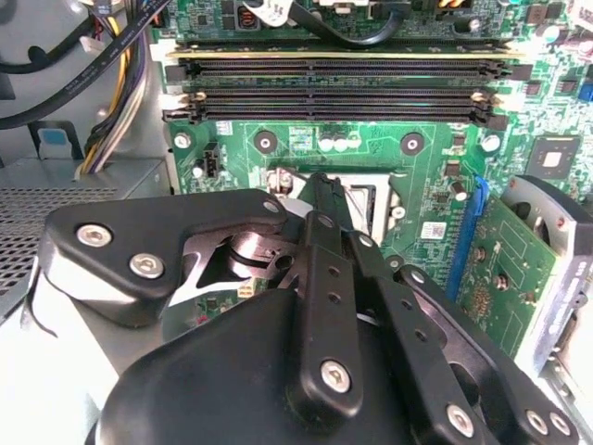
So how far away from us is the surface at <521, 224> in this picture (m)? Reply in plain English.

It's roughly 0.157 meters from the lens.

camera to the surface at <483, 162> distance pls
Use m. Reply in plain English.

Roughly 0.192 meters.

Estimate the true distance between the surface at <92, 100> and the surface at <483, 162>. Use m. Reply in plain English.

Just about 0.211 meters.

Identify whichever of the surface at <87, 186> and the surface at <369, 246> lies farther from the camera. Reply in plain English.

My answer is the surface at <87, 186>.

